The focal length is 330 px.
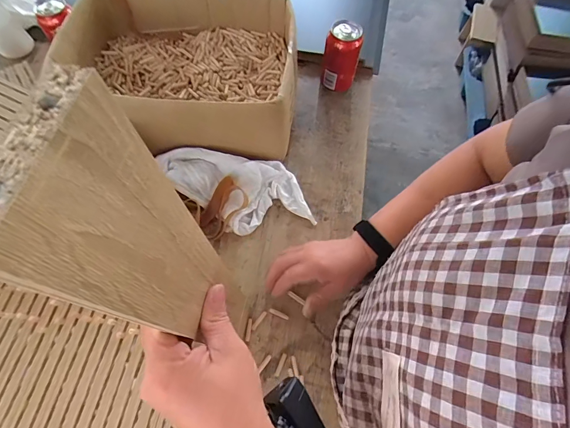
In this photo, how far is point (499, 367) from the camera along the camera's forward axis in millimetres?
175

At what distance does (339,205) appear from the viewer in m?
0.544

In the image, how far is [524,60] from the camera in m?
1.173

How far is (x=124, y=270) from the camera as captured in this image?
138mm

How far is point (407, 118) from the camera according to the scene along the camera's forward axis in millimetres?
1479

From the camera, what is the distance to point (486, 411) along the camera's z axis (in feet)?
0.556

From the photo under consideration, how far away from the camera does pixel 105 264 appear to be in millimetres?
125

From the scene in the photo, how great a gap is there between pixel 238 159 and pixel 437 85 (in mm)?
1375

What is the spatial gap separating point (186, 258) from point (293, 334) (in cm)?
30.0

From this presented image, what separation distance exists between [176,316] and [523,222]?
216mm

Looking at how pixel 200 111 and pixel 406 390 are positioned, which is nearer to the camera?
pixel 406 390

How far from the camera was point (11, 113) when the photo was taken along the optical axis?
0.447 m

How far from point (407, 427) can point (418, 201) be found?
10.37 inches

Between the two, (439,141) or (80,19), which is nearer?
(80,19)

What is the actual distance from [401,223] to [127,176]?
34.6 centimetres

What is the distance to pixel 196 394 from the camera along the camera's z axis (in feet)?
0.679

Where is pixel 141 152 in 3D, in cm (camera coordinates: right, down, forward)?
(-6.1, -2.6, 13.8)

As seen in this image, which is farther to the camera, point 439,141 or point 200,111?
point 439,141

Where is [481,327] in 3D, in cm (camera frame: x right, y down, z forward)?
(11.4, 6.6, 19.0)

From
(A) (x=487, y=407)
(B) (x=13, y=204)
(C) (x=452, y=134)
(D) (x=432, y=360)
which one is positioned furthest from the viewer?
(C) (x=452, y=134)

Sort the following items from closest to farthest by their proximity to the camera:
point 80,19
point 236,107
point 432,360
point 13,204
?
point 13,204, point 432,360, point 236,107, point 80,19

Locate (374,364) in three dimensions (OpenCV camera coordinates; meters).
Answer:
(0.076, 0.127, 0.276)

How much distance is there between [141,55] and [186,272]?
535mm
